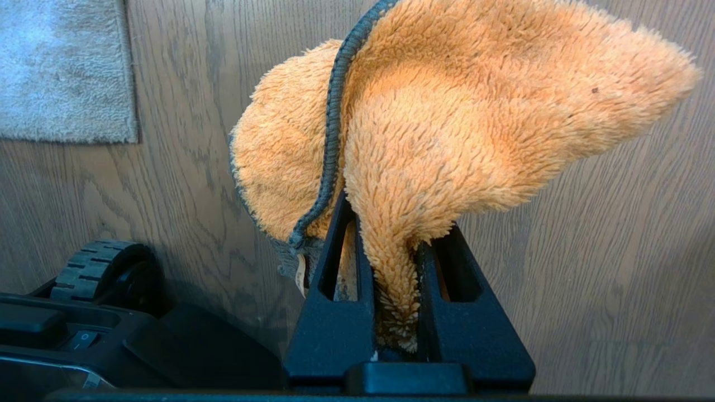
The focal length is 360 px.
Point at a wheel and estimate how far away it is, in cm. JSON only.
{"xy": [100, 264], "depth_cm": 42.3}
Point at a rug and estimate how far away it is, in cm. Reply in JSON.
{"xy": [65, 56], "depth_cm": 42.3}
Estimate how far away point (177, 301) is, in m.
0.551
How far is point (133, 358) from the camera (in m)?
0.316
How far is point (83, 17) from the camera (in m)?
0.414
